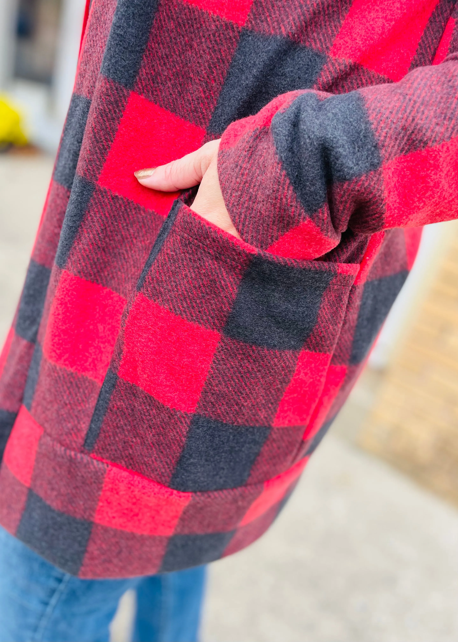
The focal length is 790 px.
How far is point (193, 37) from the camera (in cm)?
54.1
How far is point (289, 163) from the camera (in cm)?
50.2
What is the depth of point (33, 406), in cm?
62.3
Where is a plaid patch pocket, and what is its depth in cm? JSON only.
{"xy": [218, 360], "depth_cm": 55.7}
